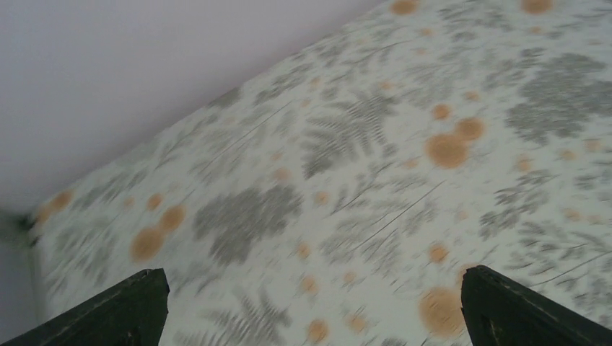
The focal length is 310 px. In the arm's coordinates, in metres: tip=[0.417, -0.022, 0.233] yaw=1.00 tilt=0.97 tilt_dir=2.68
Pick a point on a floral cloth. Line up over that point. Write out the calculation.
Floral cloth: at (400, 162)
Spot straight below the gripper: (354, 328)
Offset right in the picture ~ 0.065 m
Offset up in the picture ~ 0.170 m
Picture right, in the arm's axes = (cos(yaw), sin(yaw)) = (cos(1.00), sin(1.00)) = (0.540, 0.841)
Picture up, in the arm's axes = (-sin(yaw), cos(yaw)) = (-0.841, 0.540)
Move = offset right * picture right + offset up * picture up = 0.065 * (0.540, 0.841) + 0.170 * (-0.841, 0.540) = (-0.108, 0.146) m
Target = tip + move = (0.417, -0.022) + (-0.108, 0.146) = (0.309, 0.124) m
Length of the move = sqrt((-0.108)**2 + 0.146**2) = 0.182 m
Already lined up (within 0.02 m)? 0.182 >= 0.02, so no
